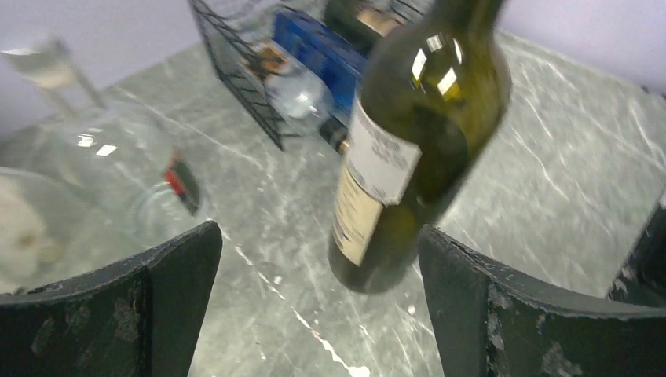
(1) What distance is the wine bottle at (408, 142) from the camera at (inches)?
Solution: 6.2 inches
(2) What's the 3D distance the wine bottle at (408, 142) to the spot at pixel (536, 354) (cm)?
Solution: 10.6 centimeters
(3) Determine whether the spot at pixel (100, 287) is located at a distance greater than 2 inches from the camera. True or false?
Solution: true
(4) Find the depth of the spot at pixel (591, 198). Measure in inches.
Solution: 16.1 inches
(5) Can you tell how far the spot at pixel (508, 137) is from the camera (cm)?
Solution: 46.9 centimeters
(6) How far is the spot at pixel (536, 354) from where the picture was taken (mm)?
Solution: 67 millimeters
